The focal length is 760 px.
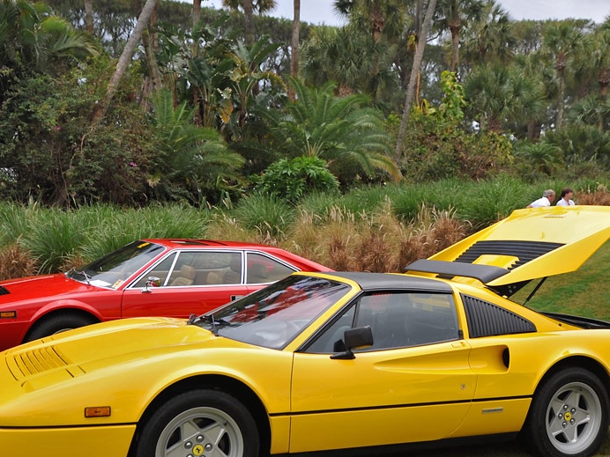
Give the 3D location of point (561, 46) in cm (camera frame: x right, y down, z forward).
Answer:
(1512, -1077, 4482)

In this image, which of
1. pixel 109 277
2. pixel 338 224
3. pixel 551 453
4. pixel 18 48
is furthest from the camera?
pixel 18 48

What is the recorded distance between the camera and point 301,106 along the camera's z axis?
21.4m

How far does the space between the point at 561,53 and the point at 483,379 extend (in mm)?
44065

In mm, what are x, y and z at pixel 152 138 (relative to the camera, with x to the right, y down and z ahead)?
(-3582, -2104, 18160)

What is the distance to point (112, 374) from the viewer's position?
168 inches

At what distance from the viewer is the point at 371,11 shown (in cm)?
3576

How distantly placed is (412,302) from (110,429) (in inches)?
84.6

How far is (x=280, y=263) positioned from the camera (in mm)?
8659

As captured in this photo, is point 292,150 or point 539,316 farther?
point 292,150

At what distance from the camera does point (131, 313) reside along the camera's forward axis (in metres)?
7.80

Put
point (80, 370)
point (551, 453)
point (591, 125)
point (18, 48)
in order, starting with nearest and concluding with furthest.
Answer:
point (80, 370) → point (551, 453) → point (18, 48) → point (591, 125)

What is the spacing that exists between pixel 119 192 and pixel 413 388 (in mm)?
13591

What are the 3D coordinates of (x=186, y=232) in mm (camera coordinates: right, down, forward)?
(-1961, 76, 12753)

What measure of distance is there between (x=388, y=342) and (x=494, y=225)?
5.29 meters

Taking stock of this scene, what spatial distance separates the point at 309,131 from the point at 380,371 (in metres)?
16.7

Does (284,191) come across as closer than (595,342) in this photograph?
No

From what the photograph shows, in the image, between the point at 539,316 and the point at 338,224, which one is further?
the point at 338,224

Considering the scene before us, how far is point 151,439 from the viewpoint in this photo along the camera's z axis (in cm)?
417

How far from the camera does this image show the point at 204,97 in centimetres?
2238

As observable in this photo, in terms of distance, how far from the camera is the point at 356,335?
454 cm

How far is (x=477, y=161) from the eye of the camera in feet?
78.2

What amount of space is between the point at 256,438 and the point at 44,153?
13390 mm
